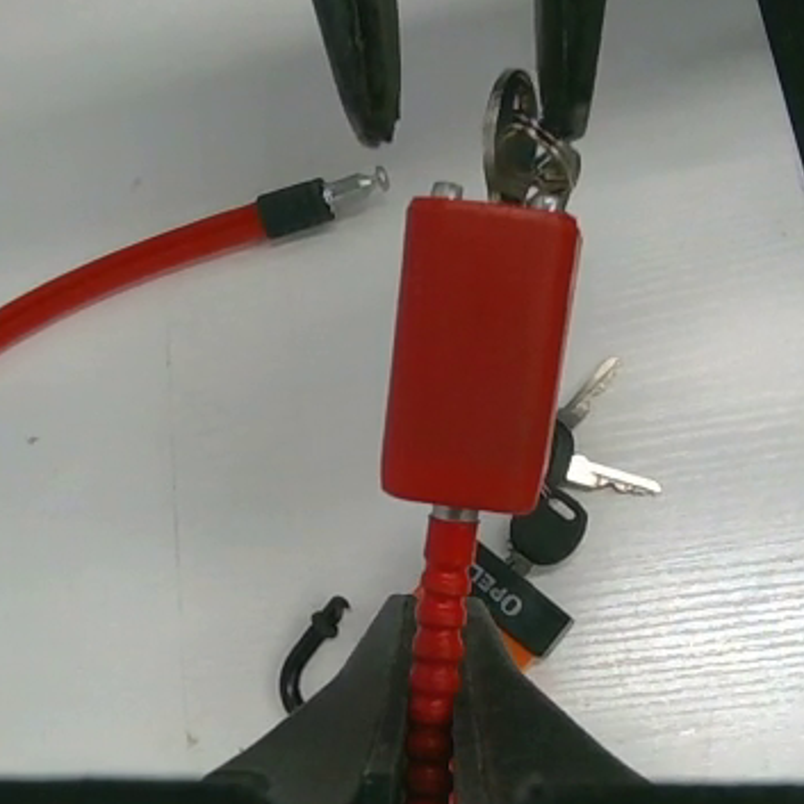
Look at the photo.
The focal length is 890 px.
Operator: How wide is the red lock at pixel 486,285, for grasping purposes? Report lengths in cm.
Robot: 1.7cm.
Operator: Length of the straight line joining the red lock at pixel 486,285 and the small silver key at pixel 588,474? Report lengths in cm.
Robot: 20.9cm.
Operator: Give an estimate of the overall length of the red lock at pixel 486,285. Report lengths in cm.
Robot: 3.0cm.
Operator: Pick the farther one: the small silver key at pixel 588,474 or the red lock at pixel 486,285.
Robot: The small silver key.
